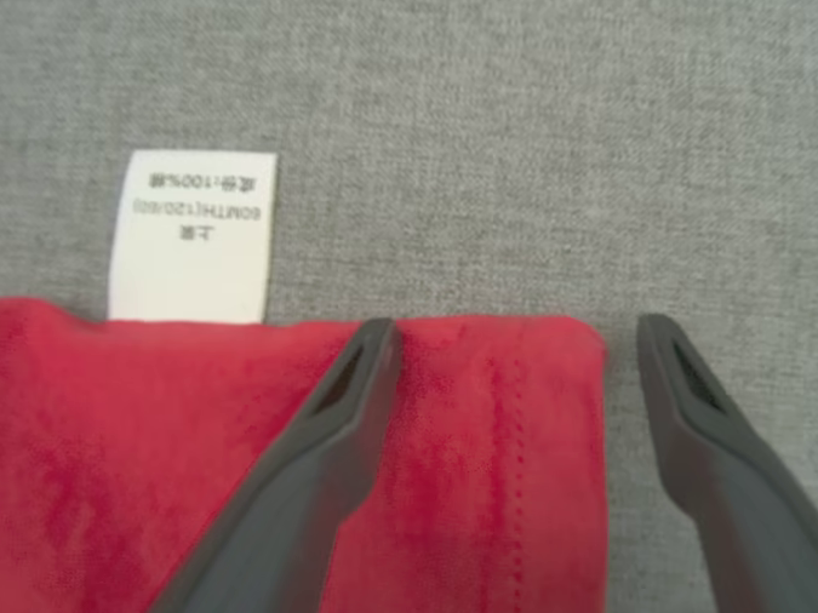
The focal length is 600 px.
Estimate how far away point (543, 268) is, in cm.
10.9
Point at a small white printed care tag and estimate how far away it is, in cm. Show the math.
Pixel: (194, 217)
Opposite edges: (188, 320), (196, 152)
Size in pixels = sqrt((196 - 188)^2 + (320 - 152)^2) = 168 px
Real size: about 3.1 cm
Depth = focal length * real size / size in pixels = 600 * 3.1 / 168 = 11.1 cm
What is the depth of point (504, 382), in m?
0.100
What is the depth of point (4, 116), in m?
0.109
